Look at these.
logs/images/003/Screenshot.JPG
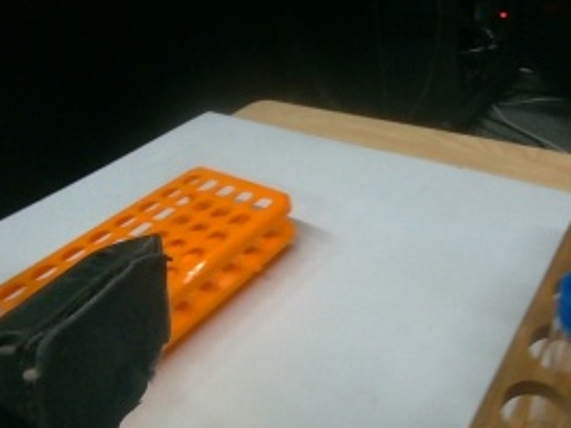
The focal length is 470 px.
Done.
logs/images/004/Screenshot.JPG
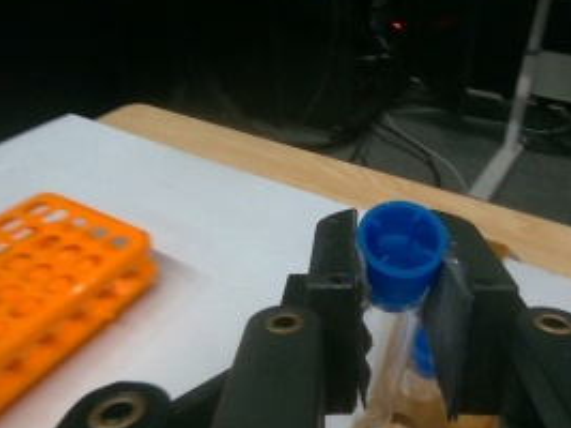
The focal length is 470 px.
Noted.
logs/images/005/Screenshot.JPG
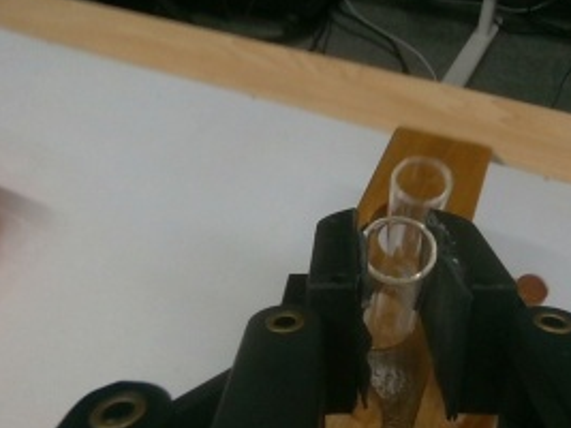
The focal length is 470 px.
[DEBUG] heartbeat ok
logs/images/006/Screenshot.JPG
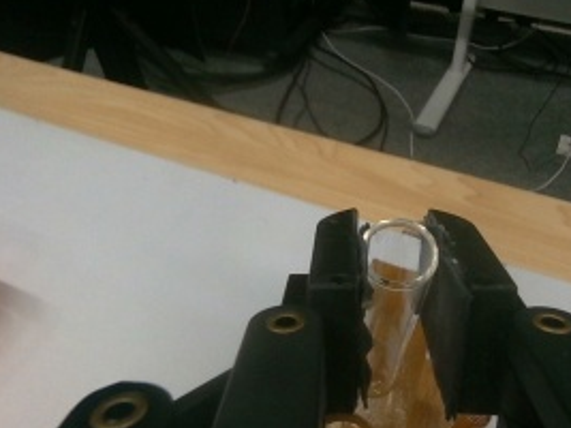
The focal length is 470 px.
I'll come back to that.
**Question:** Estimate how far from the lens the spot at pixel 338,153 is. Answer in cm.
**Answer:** Roughly 40.3 centimetres

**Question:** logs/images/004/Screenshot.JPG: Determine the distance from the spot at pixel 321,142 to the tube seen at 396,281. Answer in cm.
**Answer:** Roughly 171.0 centimetres

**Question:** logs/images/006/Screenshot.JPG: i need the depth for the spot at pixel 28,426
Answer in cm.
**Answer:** Roughly 24.5 centimetres

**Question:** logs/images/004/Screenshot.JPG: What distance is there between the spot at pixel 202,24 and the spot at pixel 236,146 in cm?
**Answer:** Roughly 114.6 centimetres

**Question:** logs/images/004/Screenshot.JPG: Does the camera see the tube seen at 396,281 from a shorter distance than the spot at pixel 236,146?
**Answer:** Yes

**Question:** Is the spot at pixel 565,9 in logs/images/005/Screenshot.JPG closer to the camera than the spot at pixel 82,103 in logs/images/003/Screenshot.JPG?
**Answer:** No

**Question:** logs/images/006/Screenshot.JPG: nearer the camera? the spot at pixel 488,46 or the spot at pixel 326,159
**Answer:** The spot at pixel 326,159

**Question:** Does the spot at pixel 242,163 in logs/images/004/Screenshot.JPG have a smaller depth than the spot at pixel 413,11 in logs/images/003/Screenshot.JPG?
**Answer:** Yes

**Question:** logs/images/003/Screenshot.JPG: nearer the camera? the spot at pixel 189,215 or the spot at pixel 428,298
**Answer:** The spot at pixel 428,298

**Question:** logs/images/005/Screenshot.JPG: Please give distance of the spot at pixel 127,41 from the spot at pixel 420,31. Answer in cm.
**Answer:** Roughly 138.8 centimetres

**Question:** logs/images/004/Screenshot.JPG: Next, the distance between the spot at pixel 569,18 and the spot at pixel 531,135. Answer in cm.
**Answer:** Roughly 44.4 centimetres

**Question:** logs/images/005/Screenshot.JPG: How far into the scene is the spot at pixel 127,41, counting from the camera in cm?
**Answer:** Roughly 44.4 centimetres

